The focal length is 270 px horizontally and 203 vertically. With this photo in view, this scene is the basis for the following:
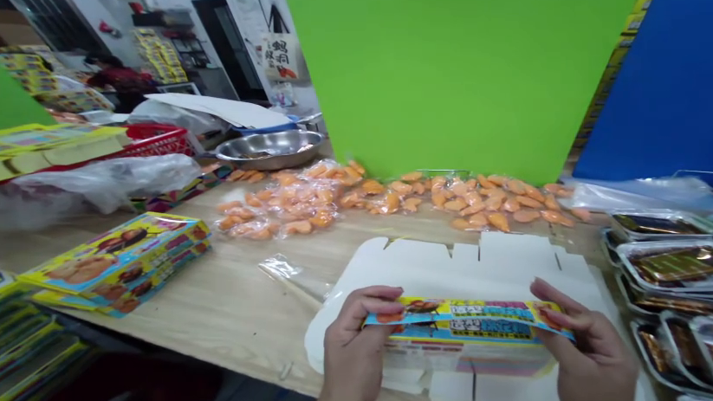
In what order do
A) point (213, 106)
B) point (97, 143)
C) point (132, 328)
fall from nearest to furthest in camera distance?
point (132, 328) → point (97, 143) → point (213, 106)

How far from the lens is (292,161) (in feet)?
3.104

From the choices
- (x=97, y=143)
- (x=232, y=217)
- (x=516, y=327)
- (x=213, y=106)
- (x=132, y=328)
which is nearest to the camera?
(x=516, y=327)

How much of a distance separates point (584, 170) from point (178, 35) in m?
6.169

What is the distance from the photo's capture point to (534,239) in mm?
491

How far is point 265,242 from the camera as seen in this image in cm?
66.3

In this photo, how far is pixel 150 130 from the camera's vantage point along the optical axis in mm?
1147

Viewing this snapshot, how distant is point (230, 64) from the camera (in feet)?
19.550

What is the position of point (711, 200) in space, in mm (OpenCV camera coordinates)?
(864, 3, 507)

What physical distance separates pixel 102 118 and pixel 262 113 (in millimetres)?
1378

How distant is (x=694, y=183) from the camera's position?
22.05 inches

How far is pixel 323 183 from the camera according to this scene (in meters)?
0.699

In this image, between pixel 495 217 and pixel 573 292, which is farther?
pixel 495 217

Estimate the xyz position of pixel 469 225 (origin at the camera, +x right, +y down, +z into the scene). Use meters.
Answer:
(0.252, 0.073, 0.571)

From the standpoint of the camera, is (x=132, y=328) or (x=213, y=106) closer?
(x=132, y=328)

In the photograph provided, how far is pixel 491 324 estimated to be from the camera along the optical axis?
25.5cm

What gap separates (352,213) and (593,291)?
52.4cm

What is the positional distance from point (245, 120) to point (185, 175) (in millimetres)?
417

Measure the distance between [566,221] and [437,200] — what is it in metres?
0.302

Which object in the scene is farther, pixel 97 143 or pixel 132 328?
pixel 97 143

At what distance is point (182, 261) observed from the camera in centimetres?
62.7

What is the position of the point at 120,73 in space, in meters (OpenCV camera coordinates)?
(-2.260, -1.675, 3.062)

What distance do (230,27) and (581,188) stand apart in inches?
239.13
